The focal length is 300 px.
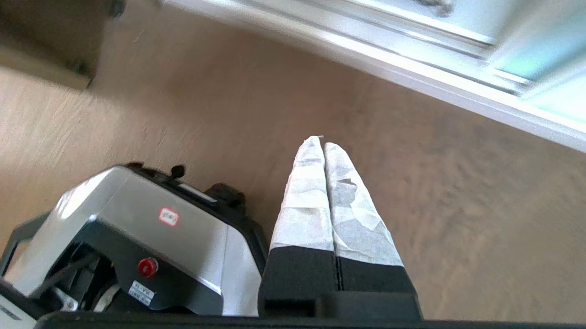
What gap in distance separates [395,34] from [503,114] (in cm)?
25.8

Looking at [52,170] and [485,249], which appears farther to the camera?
[52,170]

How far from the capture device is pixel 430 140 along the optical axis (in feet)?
2.019

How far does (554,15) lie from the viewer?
35.0 centimetres

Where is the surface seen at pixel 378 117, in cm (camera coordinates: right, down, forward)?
(18.0, -10.4, 63.9)

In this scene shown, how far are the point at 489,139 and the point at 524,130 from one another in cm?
6.5

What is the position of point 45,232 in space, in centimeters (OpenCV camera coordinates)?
(-42.3, 11.4, 49.5)

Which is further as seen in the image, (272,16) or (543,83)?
(272,16)

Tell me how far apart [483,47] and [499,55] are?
0.062 metres

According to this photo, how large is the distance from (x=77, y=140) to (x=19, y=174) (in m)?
0.212

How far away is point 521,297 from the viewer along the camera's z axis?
577 mm

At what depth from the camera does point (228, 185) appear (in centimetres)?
70.1

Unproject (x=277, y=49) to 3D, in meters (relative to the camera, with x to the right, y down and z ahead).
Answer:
(-0.041, -0.274, 0.692)

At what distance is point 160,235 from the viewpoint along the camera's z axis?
449 millimetres

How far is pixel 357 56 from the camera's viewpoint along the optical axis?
605 mm

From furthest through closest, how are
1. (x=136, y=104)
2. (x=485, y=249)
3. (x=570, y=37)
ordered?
(x=136, y=104), (x=485, y=249), (x=570, y=37)

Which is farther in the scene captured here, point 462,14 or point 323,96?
point 323,96

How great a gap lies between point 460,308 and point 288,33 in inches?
26.73

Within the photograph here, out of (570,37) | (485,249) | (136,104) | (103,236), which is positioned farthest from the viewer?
(136,104)

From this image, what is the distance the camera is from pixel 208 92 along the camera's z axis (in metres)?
0.723

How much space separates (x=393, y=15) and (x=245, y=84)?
0.351 meters

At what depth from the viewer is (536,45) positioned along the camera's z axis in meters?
0.411

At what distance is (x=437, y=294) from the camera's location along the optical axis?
0.607 metres
